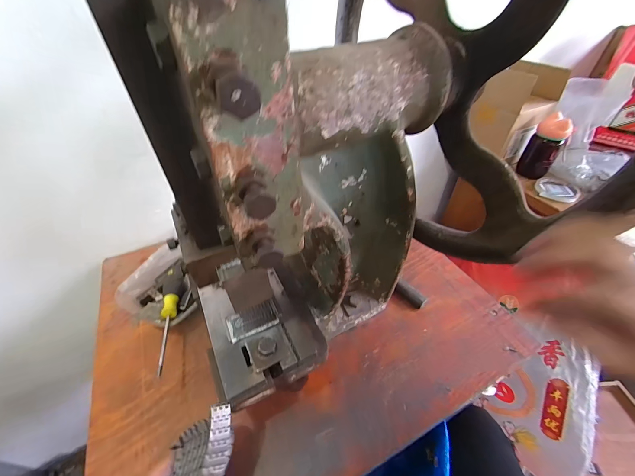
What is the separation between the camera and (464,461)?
1.691 ft

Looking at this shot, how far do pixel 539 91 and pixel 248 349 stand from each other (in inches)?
34.72

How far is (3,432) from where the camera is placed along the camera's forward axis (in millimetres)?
723

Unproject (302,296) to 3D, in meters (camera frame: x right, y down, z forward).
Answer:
(-0.021, 0.080, 0.382)

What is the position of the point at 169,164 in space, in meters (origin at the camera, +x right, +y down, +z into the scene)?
(-0.104, -0.051, 0.194)

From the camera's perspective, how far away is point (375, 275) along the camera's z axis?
443mm

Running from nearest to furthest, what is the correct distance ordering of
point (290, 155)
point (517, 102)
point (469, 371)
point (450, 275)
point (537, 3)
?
point (290, 155)
point (537, 3)
point (469, 371)
point (450, 275)
point (517, 102)

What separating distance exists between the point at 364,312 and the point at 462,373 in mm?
154

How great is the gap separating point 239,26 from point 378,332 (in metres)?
0.407

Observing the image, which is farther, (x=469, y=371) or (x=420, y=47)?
(x=469, y=371)

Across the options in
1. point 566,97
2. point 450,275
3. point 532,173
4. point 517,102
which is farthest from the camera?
point 566,97

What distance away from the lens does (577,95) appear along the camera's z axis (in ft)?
2.631

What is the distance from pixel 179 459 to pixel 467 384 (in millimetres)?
350

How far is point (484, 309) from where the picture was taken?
45.3cm

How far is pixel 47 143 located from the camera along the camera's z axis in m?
0.421

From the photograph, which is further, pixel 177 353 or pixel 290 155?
pixel 177 353

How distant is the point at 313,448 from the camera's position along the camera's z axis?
0.329 metres

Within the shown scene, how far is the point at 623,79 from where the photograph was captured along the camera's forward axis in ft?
2.393

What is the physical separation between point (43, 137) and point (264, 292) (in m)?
0.426

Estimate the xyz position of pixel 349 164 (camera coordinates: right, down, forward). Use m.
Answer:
(0.034, -0.081, 0.305)

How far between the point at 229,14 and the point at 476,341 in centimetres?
48.2

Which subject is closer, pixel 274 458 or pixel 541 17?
pixel 541 17

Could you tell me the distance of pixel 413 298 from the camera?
0.462 meters
